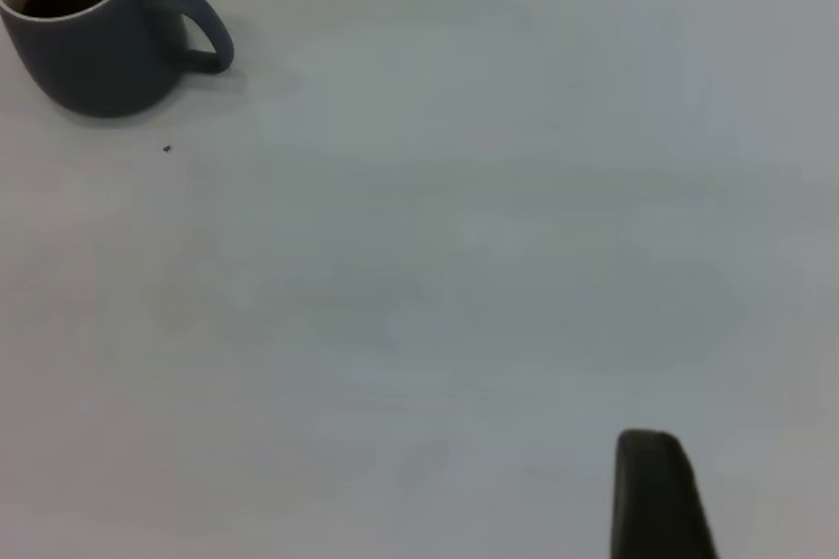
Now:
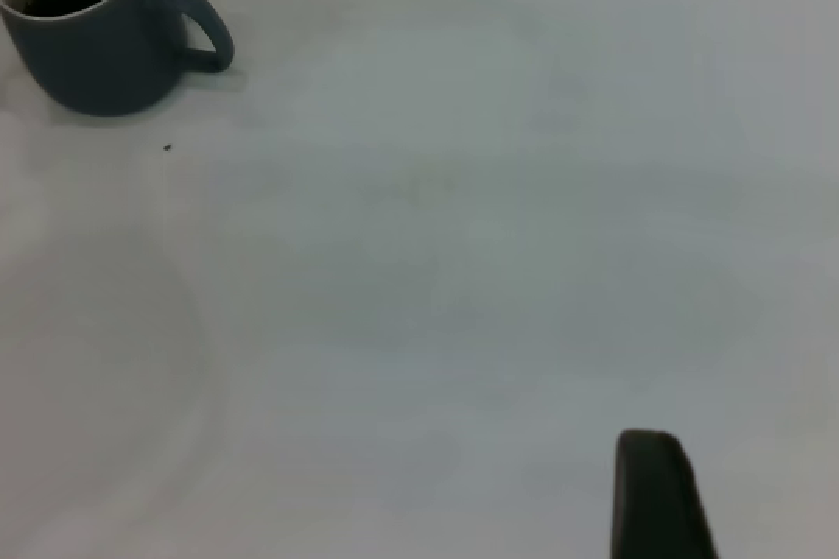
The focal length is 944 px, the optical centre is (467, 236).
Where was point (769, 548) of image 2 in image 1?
[767, 549]
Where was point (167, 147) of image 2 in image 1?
[166, 148]
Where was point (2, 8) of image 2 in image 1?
[1, 8]
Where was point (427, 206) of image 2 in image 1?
[426, 207]
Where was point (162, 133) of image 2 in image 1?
[161, 134]
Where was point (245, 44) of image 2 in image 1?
[244, 45]
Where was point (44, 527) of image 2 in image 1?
[43, 527]
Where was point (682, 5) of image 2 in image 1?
[680, 7]
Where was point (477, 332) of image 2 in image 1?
[475, 333]
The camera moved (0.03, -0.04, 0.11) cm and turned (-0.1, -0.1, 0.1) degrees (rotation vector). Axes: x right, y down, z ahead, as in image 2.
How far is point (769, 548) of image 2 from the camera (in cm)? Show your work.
Same point in image 1: (767, 549)
Lens distortion: small
Without the rotation = (767, 549) rotated by (0.1, 0.1, -0.1) degrees = (769, 547)
Parallax in y = 547 - 548 = -1 px, too small to triangulate
Depth ≈ 45.0 cm
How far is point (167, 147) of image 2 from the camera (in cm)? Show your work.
Same point in image 1: (166, 148)
Lens distortion: small
Without the rotation = (166, 148) rotated by (0.1, 0.1, -0.1) degrees = (168, 147)
Parallax in x = 168 - 167 = 1 px, too small to triangulate
Depth ≈ 56.7 cm
